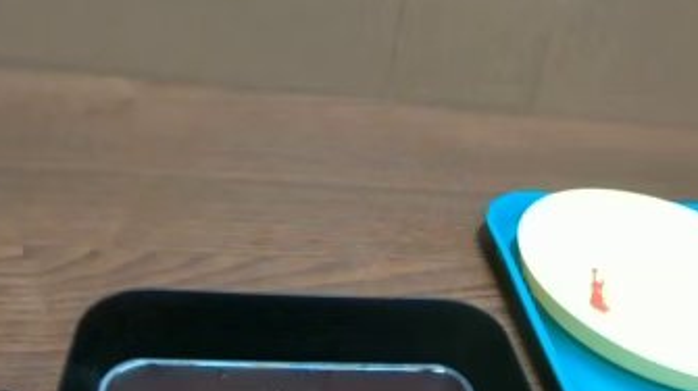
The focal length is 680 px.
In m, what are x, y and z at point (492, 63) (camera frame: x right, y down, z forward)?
(0.133, -0.122, 0.621)

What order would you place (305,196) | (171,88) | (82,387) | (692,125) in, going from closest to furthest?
(82,387), (305,196), (171,88), (692,125)

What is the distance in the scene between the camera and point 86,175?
446 mm

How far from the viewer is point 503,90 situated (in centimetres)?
63.6

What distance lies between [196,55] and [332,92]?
0.402 ft

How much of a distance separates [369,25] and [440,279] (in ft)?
0.88

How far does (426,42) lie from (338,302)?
13.78 inches

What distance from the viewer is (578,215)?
1.542 feet

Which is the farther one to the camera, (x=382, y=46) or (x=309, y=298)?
(x=382, y=46)

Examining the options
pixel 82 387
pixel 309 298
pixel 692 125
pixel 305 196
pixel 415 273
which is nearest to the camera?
pixel 82 387

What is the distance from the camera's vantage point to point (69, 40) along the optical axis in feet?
1.83

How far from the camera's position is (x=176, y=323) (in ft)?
1.00

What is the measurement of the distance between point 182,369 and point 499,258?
8.47 inches

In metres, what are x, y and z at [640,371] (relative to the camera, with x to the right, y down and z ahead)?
(0.153, 0.092, 0.350)

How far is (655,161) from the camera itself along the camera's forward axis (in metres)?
0.60

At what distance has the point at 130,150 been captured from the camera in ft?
1.58

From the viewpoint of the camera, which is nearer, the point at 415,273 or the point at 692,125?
the point at 415,273

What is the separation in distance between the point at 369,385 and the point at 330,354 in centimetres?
2.4

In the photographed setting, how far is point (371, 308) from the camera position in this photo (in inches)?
12.51

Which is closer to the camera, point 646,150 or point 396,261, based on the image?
point 396,261

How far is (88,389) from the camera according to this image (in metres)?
0.28

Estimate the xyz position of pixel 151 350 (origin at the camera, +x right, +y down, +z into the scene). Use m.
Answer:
(-0.090, 0.070, 0.309)

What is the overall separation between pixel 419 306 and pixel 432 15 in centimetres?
34.4
